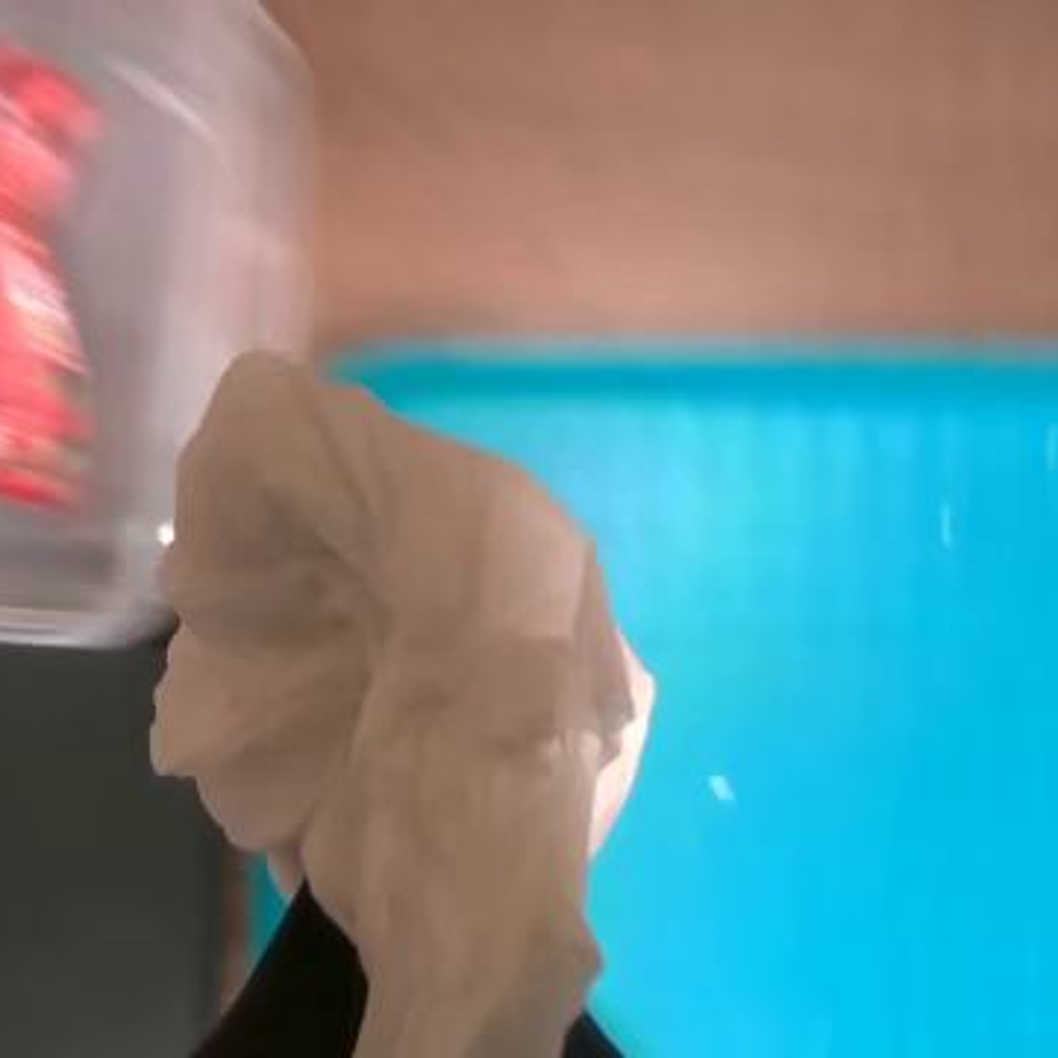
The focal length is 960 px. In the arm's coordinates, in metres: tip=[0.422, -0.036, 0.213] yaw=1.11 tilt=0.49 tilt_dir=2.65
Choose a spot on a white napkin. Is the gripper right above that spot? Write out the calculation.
White napkin: at (424, 818)
Spot straight below the gripper: (396, 655)
Gap right in the image: about 0.002 m
Gap up in the image: about 0.012 m (as if seen from straight overhead; perspective puts the point's pixel below the landing spot)
Image right, in the arm's axes = (cos(yaw), sin(yaw)) = (cos(1.11), sin(1.11)) = (0.445, 0.896)
Image up, in the arm's axes = (-sin(yaw), cos(yaw)) = (-0.896, 0.445)
Move = gap right * image right + gap up * image up = 0.002 * (0.445, 0.896) + 0.012 * (-0.896, 0.445) = (-0.010, 0.007) m
Goal = tip + move = (0.422, -0.036) + (-0.010, 0.007) = (0.412, -0.029) m
Distance to move = sqrt((-0.010)^2 + 0.007^2) = 0.012 m
Lined up (within 0.02 m)? 0.012 < 0.02, so yes
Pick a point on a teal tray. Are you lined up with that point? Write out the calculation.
Teal tray: at (915, 527)
Spot straight below the gripper: (396, 655)
Gap right in the image: about 0.171 m
Gap up in the image: about 0.043 m
Image right, in the arm's axes = (cos(yaw), sin(yaw)) = (cos(1.11), sin(1.11)) = (0.445, 0.896)
Image up, in the arm's axes = (-sin(yaw), cos(yaw)) = (-0.896, 0.445)
Move = gap right * image right + gap up * image up = 0.171 * (0.445, 0.896) + 0.043 * (-0.896, 0.445) = (0.038, 0.172) m
Goal = tip + move = (0.422, -0.036) + (0.038, 0.172) = (0.460, 0.136) m
Distance to move = sqrt(0.038^2 + 0.172^2) = 0.176 m
Lined up (within 0.02 m)? 0.176 >= 0.02, so no
